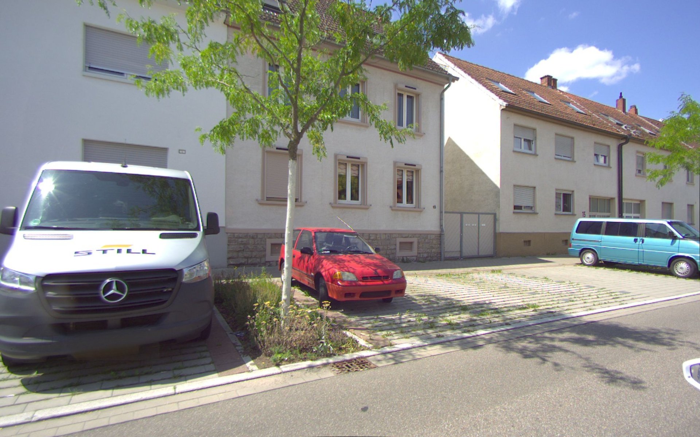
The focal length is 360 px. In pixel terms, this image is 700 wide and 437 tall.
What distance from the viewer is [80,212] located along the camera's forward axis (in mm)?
3909

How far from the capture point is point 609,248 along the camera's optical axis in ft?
44.3

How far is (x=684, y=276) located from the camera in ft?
36.1

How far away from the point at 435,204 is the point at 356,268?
961 centimetres

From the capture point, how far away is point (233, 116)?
22.0 ft

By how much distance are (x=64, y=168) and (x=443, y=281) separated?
7.51 metres

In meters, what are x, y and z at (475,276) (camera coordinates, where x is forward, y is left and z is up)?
(9.63, -3.30, -1.42)

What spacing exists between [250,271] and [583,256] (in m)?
13.3

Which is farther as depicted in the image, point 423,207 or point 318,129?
point 423,207

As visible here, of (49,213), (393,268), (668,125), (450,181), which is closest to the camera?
(49,213)

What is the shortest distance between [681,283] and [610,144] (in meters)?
15.6

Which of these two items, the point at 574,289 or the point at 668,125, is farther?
the point at 668,125

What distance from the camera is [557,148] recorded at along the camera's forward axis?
19479 millimetres

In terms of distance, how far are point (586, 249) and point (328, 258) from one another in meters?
12.8

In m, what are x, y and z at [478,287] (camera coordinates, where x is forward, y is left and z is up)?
(7.97, -2.79, -1.43)

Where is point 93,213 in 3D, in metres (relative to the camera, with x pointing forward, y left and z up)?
(3.91, 2.83, 0.08)

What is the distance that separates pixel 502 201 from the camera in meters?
17.1

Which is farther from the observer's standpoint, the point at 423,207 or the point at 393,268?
the point at 423,207

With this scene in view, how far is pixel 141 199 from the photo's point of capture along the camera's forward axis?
5595 mm

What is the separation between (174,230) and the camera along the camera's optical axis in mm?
4025

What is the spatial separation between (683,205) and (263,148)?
33.7 meters

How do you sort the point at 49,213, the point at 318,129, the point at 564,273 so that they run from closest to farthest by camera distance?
the point at 49,213 → the point at 318,129 → the point at 564,273

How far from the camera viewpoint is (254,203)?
11254 millimetres
